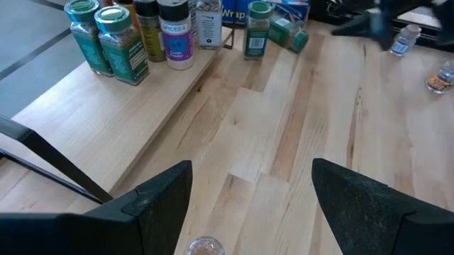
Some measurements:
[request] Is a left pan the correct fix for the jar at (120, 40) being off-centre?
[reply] yes
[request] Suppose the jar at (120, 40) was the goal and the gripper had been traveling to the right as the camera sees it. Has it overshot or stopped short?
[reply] overshot
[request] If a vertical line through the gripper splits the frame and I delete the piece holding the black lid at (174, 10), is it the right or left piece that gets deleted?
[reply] left
